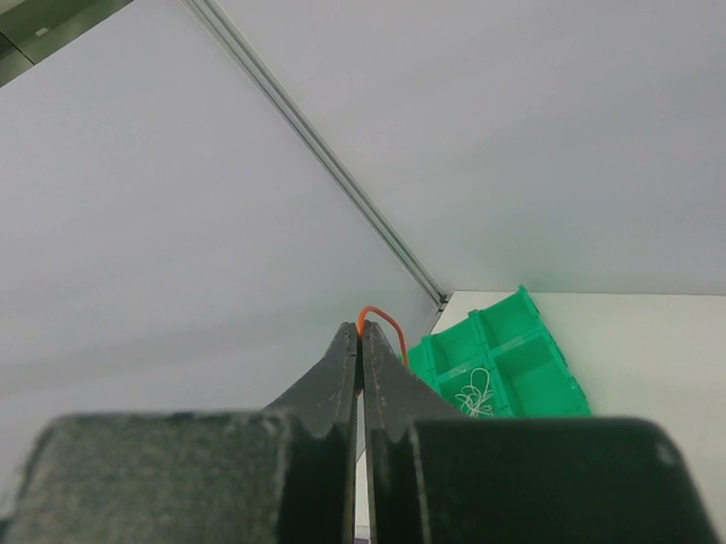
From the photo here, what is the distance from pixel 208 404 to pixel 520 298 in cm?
68.1

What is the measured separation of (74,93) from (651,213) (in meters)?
0.945

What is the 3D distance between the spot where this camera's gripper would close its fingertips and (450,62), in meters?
0.642

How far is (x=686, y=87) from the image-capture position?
0.530 metres

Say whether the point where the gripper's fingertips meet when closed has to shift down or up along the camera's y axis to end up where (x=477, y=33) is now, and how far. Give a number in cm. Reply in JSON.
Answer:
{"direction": "up", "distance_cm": 36.1}

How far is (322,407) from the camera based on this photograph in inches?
3.13

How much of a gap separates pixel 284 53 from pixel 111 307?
1.842 ft

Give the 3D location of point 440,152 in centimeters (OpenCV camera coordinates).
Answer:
(14.3, -23.4, 82.5)

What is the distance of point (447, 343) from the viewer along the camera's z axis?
1.033 metres

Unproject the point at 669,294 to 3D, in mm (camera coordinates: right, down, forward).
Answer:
(553, 30, 793)

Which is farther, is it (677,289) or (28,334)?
(677,289)

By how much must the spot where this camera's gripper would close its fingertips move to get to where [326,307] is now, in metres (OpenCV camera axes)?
(-0.086, 0.051, 0.865)

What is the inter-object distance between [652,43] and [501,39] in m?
0.182

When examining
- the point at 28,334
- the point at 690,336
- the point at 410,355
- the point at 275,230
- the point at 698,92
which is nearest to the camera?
the point at 698,92

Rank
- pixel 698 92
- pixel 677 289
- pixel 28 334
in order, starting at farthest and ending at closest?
pixel 677 289, pixel 28 334, pixel 698 92

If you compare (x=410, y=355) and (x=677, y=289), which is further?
(x=410, y=355)

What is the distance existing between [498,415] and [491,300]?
0.342m

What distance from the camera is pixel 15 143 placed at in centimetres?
66.5

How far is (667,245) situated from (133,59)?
0.961 m

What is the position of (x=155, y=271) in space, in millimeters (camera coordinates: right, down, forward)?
(-373, -11, 788)

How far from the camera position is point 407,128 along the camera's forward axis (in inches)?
32.40

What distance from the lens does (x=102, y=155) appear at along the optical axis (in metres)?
0.736

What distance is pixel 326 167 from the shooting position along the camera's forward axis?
1.012 m

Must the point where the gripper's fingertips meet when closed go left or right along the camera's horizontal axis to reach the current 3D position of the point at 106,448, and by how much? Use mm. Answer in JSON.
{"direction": "left", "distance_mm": 18}

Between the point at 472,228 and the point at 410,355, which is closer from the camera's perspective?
the point at 472,228

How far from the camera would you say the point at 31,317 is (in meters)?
0.676

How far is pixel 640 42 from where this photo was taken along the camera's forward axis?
52.1cm
